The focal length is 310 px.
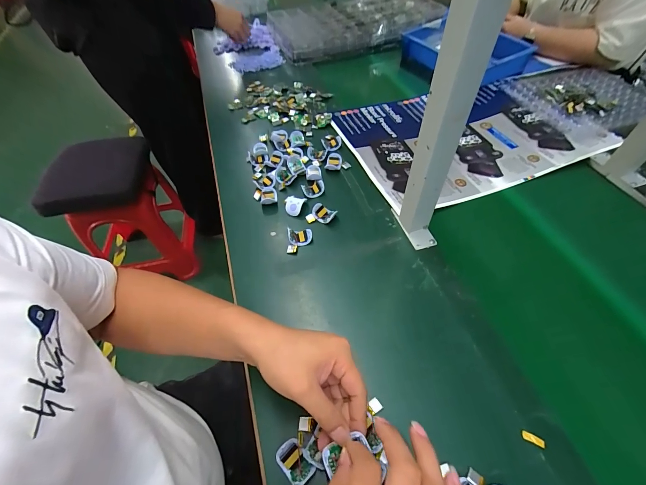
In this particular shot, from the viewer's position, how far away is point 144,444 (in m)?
0.27

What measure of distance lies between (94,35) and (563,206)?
41.40 inches

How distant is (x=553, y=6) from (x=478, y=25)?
36.16 inches

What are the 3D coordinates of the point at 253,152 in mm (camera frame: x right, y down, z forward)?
(-154, -198, 681)

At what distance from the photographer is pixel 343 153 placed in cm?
67.2

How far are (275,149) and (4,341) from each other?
1.887ft

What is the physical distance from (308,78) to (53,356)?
916mm

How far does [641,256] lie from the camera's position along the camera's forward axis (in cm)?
51.3

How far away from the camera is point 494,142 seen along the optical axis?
684 millimetres

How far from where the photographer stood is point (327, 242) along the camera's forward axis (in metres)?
0.53

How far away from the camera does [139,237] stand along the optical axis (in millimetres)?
1302

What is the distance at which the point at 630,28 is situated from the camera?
2.427 feet

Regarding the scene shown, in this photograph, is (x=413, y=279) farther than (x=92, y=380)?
Yes

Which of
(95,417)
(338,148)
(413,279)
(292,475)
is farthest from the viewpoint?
(338,148)

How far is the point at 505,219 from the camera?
57.0cm

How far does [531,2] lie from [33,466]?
1440mm

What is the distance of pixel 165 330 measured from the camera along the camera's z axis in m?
0.35

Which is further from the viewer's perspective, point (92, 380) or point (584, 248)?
point (584, 248)

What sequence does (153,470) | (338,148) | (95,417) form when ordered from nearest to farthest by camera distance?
1. (95,417)
2. (153,470)
3. (338,148)

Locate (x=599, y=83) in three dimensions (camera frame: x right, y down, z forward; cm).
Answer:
(69.5, -39.9, 77.6)

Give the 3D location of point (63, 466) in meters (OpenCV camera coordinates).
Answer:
(-0.163, 0.140, 0.193)

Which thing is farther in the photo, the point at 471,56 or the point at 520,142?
the point at 520,142

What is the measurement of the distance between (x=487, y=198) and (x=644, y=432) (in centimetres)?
43.0
